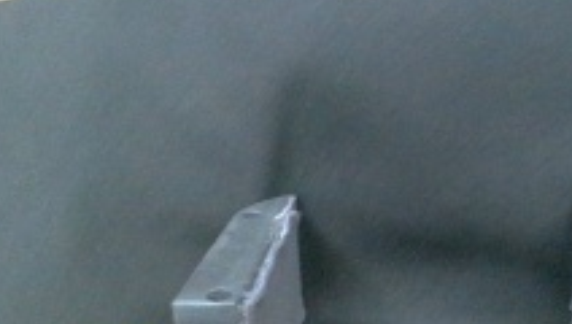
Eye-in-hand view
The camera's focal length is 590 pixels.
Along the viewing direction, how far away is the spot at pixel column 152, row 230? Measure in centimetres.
The camera sees the spot at pixel column 152, row 230 at a depth of 10.7 cm.
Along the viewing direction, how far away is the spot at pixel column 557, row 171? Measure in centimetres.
The camera sees the spot at pixel column 557, row 171 at a depth of 8.8 cm.
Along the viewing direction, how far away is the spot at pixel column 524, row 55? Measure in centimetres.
The camera sees the spot at pixel column 524, row 55 at a depth of 9.0 cm.
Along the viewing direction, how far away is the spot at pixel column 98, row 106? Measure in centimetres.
The camera sees the spot at pixel column 98, row 106 at a depth of 11.3 cm.
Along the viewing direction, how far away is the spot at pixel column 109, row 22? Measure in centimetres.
The camera sees the spot at pixel column 109, row 22 at a depth of 11.9 cm.
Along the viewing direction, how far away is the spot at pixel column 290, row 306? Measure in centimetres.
The camera sees the spot at pixel column 290, row 306 at a depth of 8.5 cm.
